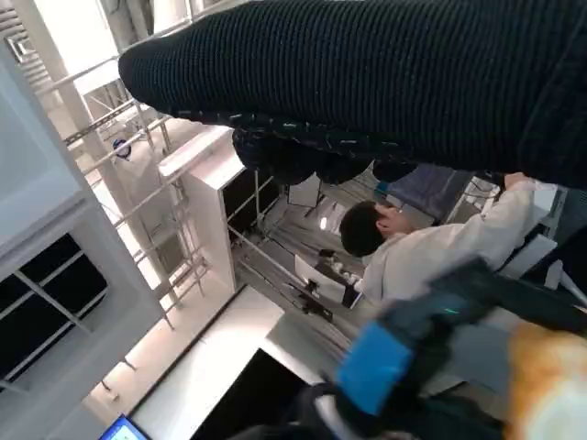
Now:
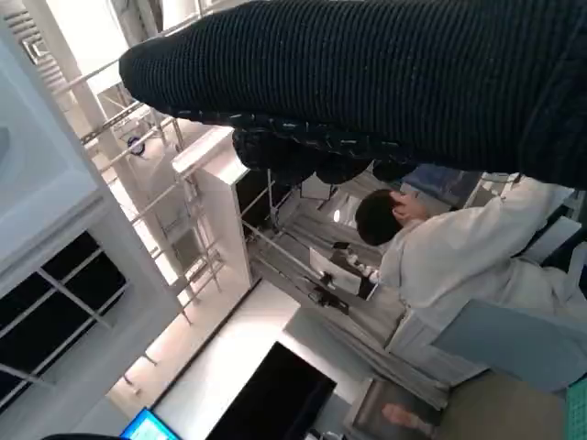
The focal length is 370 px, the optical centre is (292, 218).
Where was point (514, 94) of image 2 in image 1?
on the gripper
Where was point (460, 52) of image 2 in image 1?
on the gripper
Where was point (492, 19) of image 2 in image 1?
on the gripper
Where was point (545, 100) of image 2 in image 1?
on the gripper
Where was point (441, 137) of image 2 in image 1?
on the gripper
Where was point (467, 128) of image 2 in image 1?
on the gripper
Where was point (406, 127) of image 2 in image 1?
on the gripper
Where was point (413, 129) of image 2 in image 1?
on the gripper
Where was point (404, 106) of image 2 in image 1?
on the gripper
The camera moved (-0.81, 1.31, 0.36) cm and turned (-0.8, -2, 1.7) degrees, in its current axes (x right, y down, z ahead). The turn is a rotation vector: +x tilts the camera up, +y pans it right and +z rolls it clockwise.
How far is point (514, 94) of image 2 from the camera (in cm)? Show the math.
Match in image 1: it moves with the camera, so can't triangulate
Estimated depth ≈ 5.5 cm
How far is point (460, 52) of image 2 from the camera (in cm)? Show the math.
Match in image 1: it moves with the camera, so can't triangulate
Estimated depth ≈ 5.7 cm
